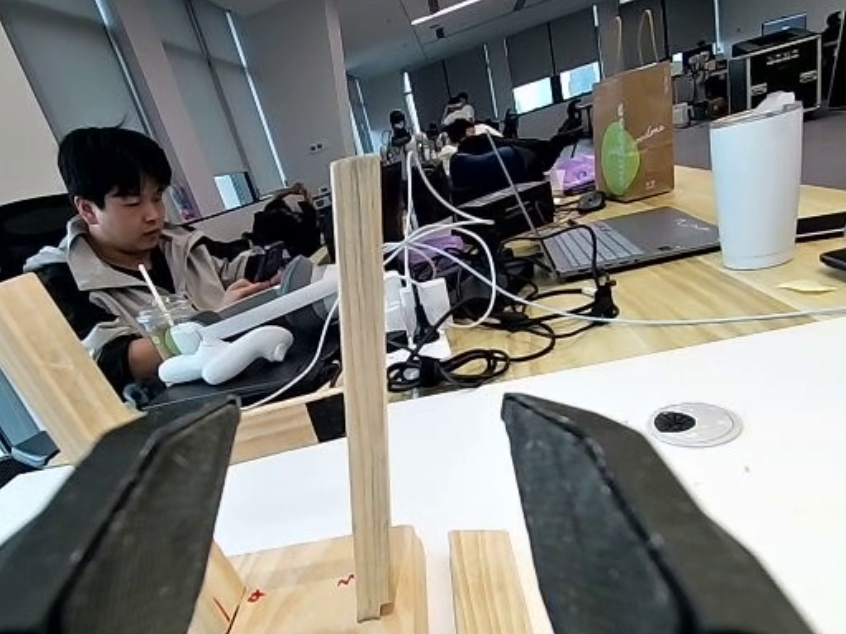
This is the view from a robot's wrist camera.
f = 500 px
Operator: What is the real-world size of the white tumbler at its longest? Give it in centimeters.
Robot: 17.7 cm
